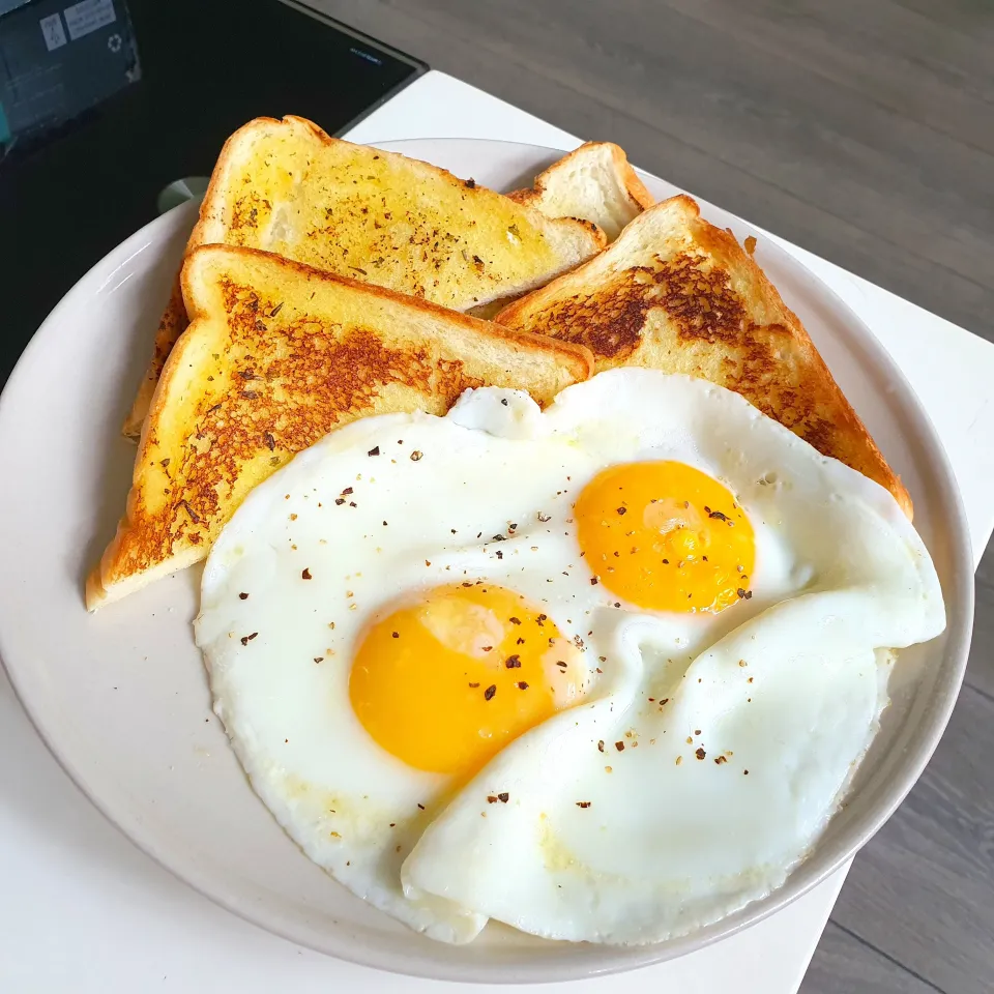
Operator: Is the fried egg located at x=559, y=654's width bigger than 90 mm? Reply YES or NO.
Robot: YES
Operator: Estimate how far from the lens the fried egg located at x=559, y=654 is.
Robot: approximately 30.1 cm
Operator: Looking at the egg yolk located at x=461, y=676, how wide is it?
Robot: approximately 4.9 cm
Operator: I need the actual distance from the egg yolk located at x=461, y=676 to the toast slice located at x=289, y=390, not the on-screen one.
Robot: approximately 8.1 cm
